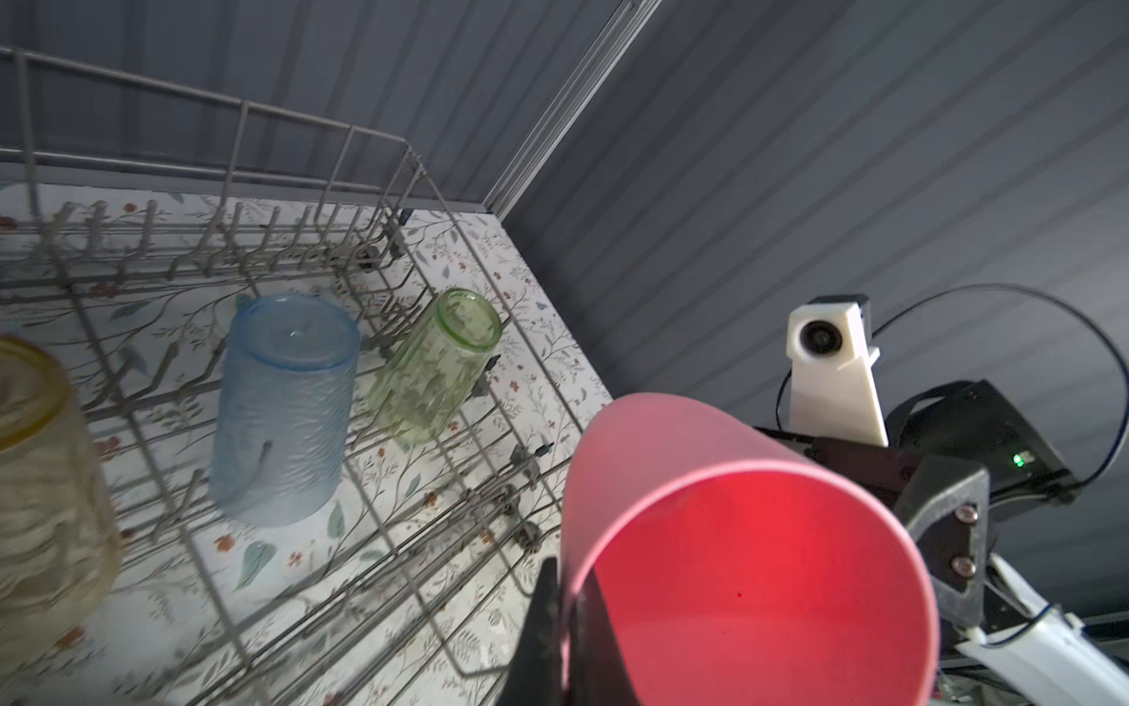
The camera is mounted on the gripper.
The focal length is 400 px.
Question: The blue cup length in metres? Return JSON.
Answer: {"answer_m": 0.156}

